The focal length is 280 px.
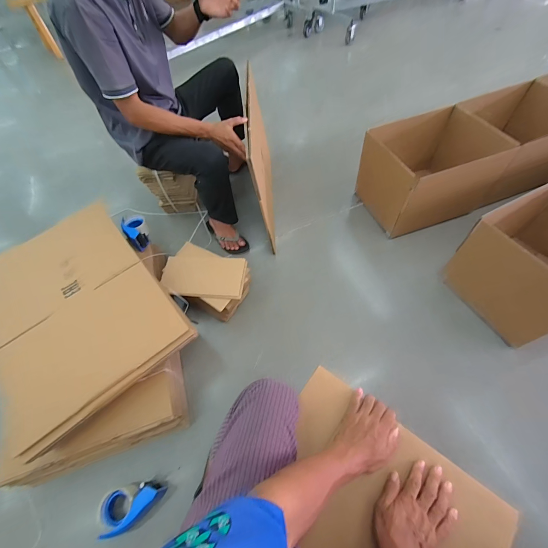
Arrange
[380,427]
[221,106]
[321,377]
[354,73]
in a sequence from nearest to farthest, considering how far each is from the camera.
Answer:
[380,427]
[321,377]
[221,106]
[354,73]

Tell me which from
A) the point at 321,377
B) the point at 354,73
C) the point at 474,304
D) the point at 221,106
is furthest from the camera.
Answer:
the point at 354,73

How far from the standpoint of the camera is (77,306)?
0.820 metres

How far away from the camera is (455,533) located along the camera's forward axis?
0.464 metres

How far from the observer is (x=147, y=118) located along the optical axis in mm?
840

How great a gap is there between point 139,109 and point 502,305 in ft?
4.061

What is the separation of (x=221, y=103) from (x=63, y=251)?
2.906 ft

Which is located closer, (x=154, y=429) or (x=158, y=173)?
(x=154, y=429)

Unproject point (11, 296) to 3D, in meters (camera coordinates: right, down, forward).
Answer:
(-0.778, 0.065, 0.803)

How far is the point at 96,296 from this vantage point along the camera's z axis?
848 mm

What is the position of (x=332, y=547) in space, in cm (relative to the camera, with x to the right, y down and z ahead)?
(9.5, 44.6, 46.7)

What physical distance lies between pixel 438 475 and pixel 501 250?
0.606 m

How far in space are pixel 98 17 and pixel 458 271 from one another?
124.4cm

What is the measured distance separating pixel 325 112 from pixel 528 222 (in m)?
1.281

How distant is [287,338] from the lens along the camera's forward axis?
101.6 cm

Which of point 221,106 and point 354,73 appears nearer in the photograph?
point 221,106

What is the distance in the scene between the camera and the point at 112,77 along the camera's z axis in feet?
2.408

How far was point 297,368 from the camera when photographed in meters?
0.945

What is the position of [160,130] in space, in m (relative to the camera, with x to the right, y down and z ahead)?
(-0.363, -0.457, 0.869)

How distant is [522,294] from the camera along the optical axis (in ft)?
2.596

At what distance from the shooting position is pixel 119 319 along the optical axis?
82.8 cm

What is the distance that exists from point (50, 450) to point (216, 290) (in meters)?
0.587

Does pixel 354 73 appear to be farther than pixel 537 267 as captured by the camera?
Yes
